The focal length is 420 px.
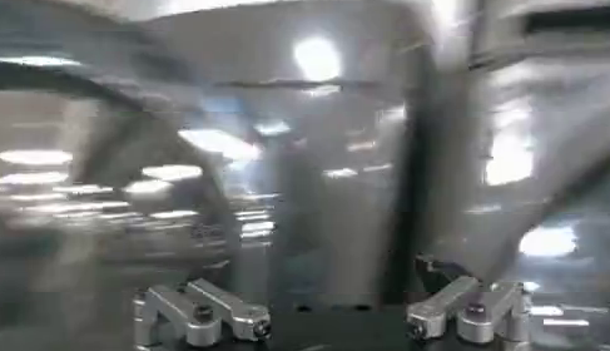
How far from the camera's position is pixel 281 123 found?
1.849ft

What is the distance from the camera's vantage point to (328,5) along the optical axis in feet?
1.95

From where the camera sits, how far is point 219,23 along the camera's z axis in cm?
63.5

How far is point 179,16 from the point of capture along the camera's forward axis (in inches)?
25.94

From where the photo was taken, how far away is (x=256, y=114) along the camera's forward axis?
577 mm
